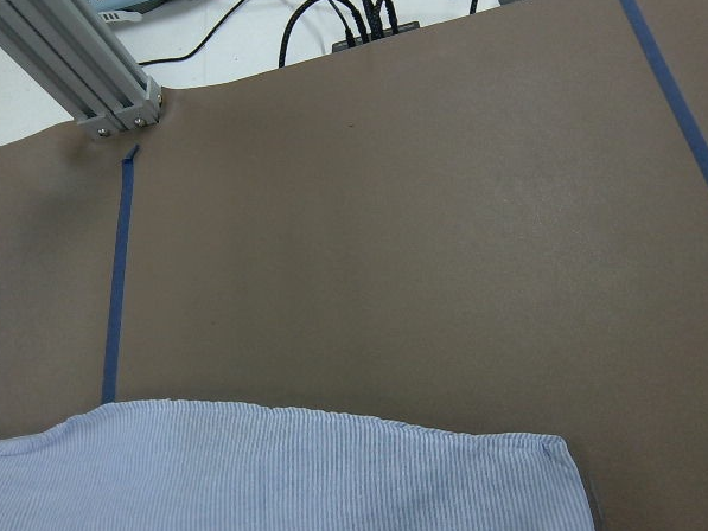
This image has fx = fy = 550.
nearer the camera? the surface at (221, 40) or the surface at (369, 388)

The surface at (369, 388)

nearer the camera? the surface at (423, 491) or the surface at (165, 407)

The surface at (423, 491)

nearer the camera? the surface at (218, 360) or the surface at (311, 62)

The surface at (218, 360)

Let me know the depth of the surface at (223, 103). Round it.

About 0.45 metres

Determine the distance from the surface at (218, 360) to the surface at (223, 103). Round it.

About 0.22 metres

